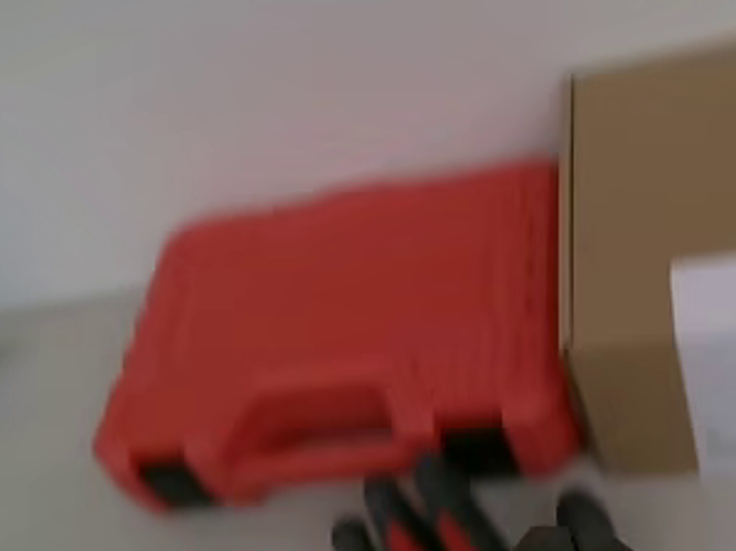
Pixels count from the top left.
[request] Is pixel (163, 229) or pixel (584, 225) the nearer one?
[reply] That's pixel (584, 225).
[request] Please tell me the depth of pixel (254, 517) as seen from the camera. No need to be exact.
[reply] 22 inches or so.
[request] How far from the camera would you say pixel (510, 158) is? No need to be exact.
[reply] Estimated at 24 inches.
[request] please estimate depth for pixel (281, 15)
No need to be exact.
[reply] Roughly 22 inches.
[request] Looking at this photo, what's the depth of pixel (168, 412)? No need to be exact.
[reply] 21 inches or so.
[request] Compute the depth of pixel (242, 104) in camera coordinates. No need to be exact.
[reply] Maybe 24 inches.
